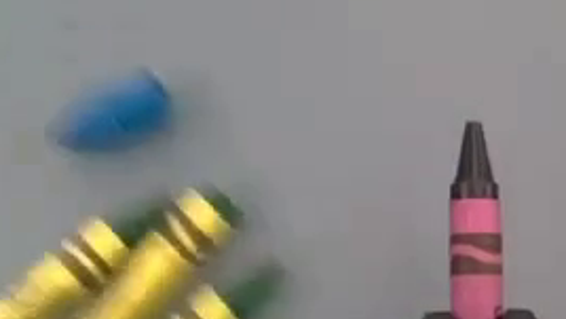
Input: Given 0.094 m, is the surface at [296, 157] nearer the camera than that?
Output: nope
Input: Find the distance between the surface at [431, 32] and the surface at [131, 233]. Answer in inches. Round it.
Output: roughly 3 in
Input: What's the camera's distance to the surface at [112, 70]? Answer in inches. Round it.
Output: roughly 7 in
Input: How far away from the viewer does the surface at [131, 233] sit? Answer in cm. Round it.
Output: roughly 15 cm
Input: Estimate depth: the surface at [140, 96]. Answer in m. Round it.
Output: roughly 0.16 m
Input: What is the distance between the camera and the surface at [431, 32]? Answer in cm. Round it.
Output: roughly 16 cm
